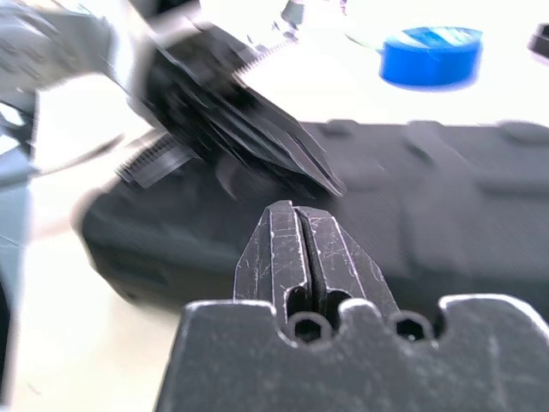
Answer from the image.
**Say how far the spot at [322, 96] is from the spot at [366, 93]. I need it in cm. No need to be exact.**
My estimate is 5 centimeters.

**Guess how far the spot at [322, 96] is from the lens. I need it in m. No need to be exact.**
The camera is 0.41 meters from the spot at [322, 96].

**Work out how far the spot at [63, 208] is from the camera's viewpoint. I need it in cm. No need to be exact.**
The depth is 28 centimeters.

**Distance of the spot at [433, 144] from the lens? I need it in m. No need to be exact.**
Close to 0.17 meters.

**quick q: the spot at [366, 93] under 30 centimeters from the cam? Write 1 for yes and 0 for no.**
0

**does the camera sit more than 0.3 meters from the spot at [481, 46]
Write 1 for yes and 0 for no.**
1

